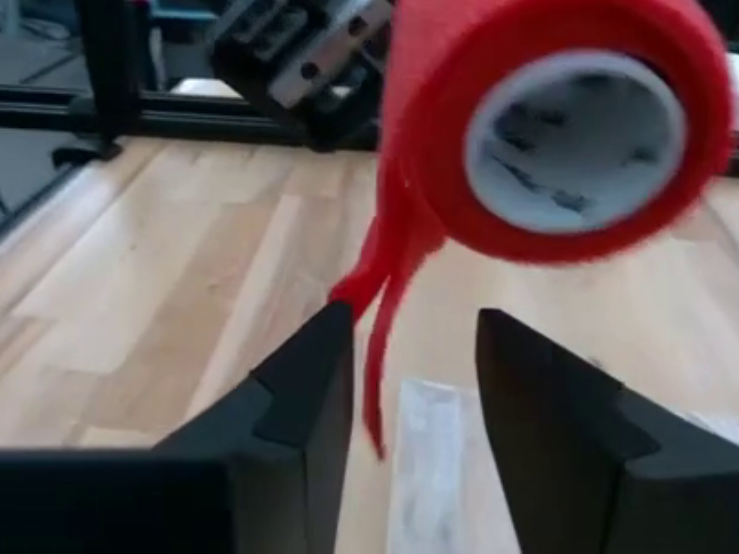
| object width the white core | 3 cm |
